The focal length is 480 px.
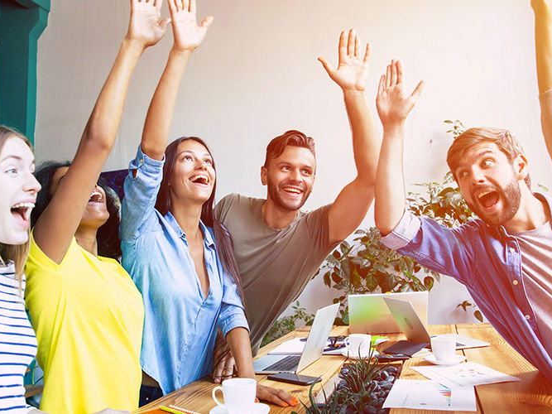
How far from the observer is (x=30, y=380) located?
129 centimetres

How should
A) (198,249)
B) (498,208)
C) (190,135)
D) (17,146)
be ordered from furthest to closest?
1. (190,135)
2. (198,249)
3. (498,208)
4. (17,146)

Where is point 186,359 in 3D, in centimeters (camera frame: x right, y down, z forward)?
(-31, 52, 165)

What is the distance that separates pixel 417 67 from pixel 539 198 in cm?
84

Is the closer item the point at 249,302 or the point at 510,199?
the point at 510,199

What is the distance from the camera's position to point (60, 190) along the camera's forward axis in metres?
1.24

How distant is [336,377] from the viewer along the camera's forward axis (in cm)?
149

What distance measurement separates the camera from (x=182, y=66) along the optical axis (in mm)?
1513

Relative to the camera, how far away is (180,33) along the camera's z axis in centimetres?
153

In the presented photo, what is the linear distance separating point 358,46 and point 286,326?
122cm

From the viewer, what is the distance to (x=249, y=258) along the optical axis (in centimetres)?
187

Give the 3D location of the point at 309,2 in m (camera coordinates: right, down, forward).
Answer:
(0.14, -0.85, 1.99)

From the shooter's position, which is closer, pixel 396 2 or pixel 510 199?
pixel 510 199

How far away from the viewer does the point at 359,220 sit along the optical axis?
1.81 meters

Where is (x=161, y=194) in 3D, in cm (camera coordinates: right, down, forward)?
(-41, -5, 172)

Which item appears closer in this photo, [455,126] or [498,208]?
[498,208]

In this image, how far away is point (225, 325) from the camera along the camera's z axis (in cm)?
165

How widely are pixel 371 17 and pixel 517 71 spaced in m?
0.60

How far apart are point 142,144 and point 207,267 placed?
501 millimetres

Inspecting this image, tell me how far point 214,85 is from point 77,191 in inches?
39.5

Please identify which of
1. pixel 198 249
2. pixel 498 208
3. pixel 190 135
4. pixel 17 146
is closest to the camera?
pixel 17 146

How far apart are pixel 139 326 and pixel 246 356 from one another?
14.0 inches

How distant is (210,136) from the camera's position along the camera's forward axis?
2.08 meters
